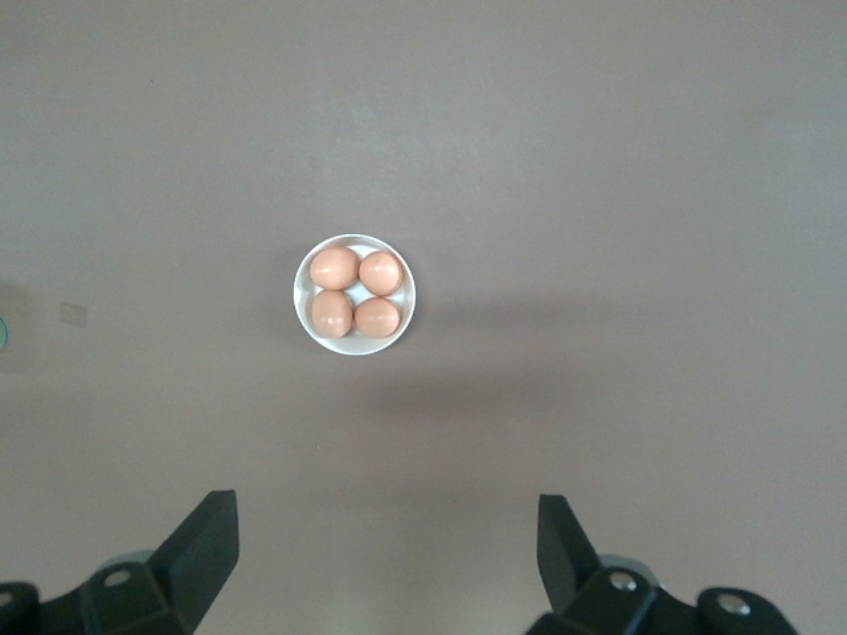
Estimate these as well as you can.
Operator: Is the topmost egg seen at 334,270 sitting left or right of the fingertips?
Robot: left
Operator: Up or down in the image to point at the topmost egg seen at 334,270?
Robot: up
